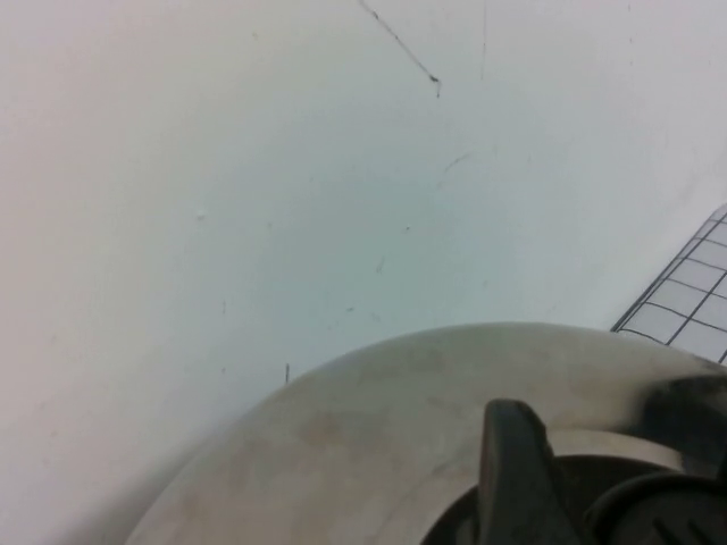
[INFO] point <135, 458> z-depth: 24 cm.
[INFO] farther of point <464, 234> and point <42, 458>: Point <464, 234>.
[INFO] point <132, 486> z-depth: 24 cm.
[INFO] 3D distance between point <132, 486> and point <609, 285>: 43 cm.
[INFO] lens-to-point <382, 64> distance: 28 cm.
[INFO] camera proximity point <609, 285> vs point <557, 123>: Point <557, 123>.
